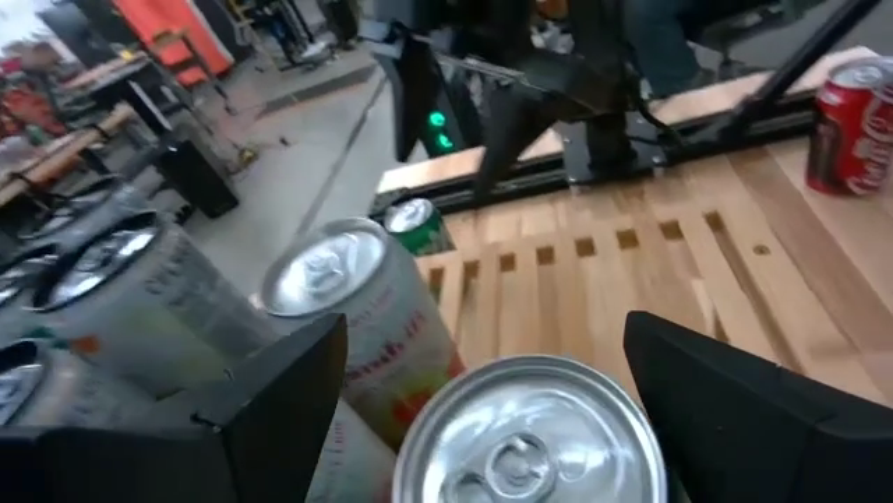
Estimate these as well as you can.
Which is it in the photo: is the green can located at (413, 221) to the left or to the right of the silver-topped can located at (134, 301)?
right
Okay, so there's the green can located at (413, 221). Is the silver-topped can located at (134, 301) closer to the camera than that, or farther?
closer
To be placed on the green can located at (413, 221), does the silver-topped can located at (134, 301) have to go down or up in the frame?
up
